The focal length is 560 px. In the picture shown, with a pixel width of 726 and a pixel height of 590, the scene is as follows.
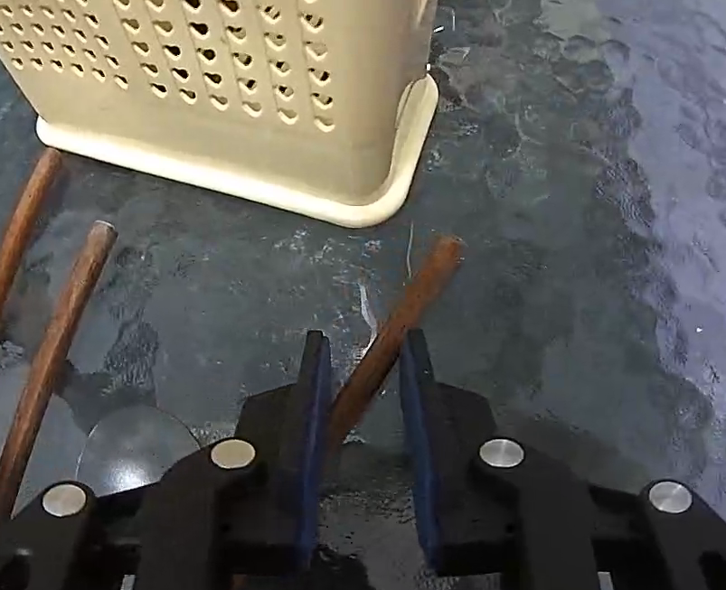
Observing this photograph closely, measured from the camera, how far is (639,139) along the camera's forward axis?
0.165 meters

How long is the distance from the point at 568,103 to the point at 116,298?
6.17 inches

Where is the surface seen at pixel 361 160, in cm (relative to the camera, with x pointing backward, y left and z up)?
(-13.5, 0.0, 3.3)

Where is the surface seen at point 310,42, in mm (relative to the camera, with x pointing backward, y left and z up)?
(-102, 11, 50)

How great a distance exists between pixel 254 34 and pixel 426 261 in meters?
0.073

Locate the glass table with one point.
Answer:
[723, 162]

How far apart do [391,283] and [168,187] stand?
0.075 m

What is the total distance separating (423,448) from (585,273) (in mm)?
85

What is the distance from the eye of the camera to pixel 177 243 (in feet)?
0.503

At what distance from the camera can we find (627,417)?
12.9 centimetres

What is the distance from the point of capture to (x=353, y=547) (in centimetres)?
12.0

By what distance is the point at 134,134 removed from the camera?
155 millimetres

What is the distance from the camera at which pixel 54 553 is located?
0.187ft

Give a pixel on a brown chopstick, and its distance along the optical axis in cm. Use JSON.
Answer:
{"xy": [403, 312], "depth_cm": 13.7}

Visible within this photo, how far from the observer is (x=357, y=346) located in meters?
0.140

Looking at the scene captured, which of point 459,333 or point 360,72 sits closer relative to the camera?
point 360,72

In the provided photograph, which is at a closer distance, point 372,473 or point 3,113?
point 372,473

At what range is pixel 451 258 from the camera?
0.145 metres

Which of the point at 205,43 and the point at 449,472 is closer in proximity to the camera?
the point at 449,472
